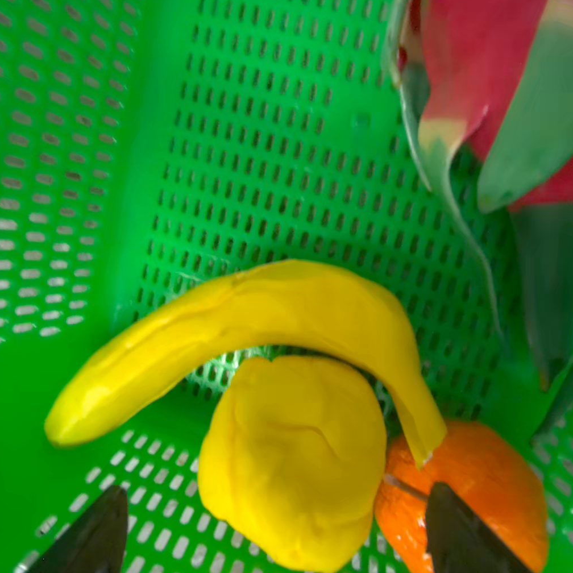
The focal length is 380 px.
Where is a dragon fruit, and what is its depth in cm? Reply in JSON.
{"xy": [567, 66], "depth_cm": 7.6}
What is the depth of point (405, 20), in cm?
10.6
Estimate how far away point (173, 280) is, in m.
0.187
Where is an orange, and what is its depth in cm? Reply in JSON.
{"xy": [490, 480], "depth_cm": 12.9}
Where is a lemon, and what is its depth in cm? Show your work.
Position in the image: (289, 420)
Edge pixels: (204, 437), (381, 482)
Apparent span = √((381 - 204)² + (482 - 437)²) = 183 px
True span ≈ 6.1 cm
Distance = focal length · true span / apparent span = 380 · 6.1 / 183 = 12.7 cm
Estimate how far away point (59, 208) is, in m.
0.160
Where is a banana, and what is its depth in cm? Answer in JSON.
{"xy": [272, 302], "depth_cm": 14.5}
